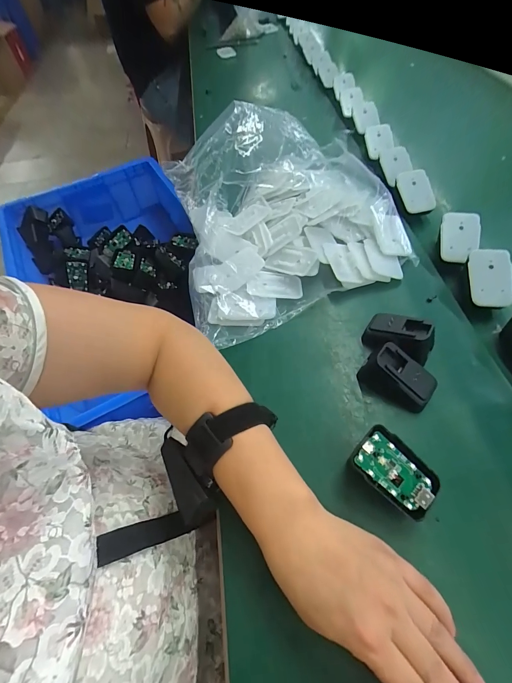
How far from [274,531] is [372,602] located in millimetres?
68

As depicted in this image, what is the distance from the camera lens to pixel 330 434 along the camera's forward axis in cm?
29.4

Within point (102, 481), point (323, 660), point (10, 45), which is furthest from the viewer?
point (10, 45)

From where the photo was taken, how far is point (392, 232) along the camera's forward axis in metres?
0.39

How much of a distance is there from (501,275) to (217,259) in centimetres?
32.5

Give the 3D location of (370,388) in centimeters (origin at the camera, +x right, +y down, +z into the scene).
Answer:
(11.4, 4.7, 31.6)

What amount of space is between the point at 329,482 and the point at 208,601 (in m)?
0.19

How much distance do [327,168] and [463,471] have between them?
386 millimetres

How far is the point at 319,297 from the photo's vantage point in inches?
14.84

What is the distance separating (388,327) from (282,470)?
18.3 cm

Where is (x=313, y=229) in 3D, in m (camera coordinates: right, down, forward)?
(0.075, -0.146, 0.411)

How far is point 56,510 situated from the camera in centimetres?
18.8

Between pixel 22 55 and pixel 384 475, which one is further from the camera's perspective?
pixel 22 55

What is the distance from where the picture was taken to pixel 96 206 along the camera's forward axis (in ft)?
2.63

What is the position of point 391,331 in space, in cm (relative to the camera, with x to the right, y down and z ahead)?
(13.8, -1.0, 32.2)

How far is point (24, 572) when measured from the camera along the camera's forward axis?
0.562 ft

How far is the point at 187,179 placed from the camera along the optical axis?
0.46m

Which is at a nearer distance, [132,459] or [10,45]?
[132,459]

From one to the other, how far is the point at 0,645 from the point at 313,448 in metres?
0.23

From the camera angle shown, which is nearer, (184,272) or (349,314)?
(349,314)

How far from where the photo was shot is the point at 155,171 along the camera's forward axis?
2.460 ft

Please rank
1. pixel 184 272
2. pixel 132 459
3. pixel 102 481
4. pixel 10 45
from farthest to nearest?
pixel 10 45 > pixel 184 272 > pixel 132 459 > pixel 102 481

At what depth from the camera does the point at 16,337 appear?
183mm
